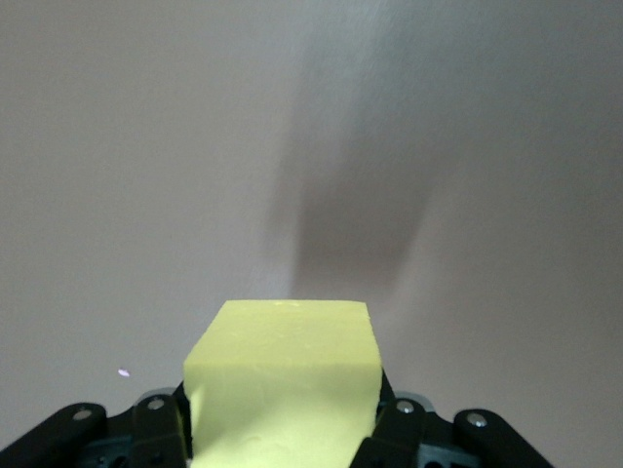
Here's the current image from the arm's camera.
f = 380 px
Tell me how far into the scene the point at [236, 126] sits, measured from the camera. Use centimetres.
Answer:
25.8 cm.
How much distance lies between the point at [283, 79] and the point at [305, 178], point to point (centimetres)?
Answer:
6.7 cm.
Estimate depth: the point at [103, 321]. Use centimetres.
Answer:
28.0 cm.
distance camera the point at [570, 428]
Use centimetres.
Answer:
26.3 cm.
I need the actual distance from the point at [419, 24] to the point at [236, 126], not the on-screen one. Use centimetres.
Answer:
13.7 cm.
